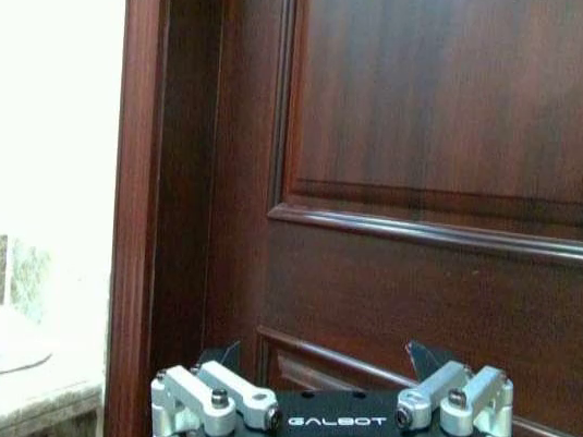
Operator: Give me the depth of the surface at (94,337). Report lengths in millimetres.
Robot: 567 mm.
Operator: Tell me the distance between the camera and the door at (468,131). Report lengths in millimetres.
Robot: 388 mm.
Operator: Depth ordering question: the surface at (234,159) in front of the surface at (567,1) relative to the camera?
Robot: No.
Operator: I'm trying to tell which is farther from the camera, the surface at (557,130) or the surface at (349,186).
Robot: The surface at (349,186).
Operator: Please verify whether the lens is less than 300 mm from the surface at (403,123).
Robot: No.
